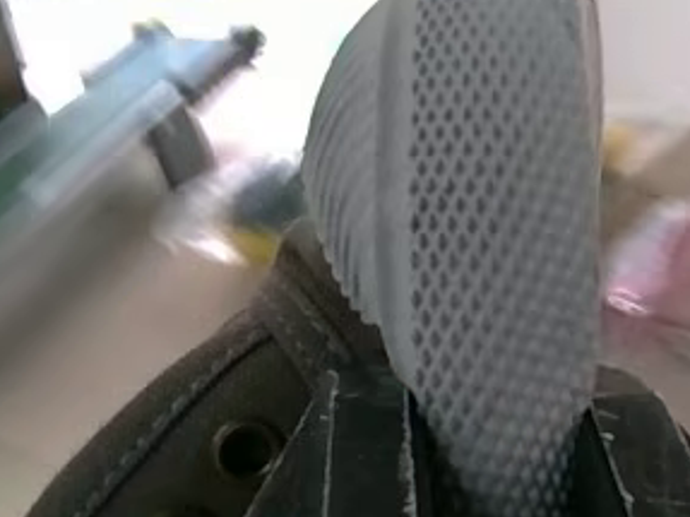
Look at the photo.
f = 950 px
The point at <457, 467> has a depth from the camera of 7.8 centimetres.
The 3D distance between the point at <417, 114> and the point at <402, 92> comes to 0.3 centimetres.
The point at <544, 198> sits 8.1 centimetres from the camera.
The point at <602, 491> and the point at <544, 198> are 2.6 centimetres apart.
distance from the point at <393, 354> to the point at <457, 467> is roughly 1.2 centimetres
The distance between the lens and the point at <602, 491> is 7.0 centimetres.
From where the picture was taken, the point at <393, 354> is about 8.3 centimetres away.
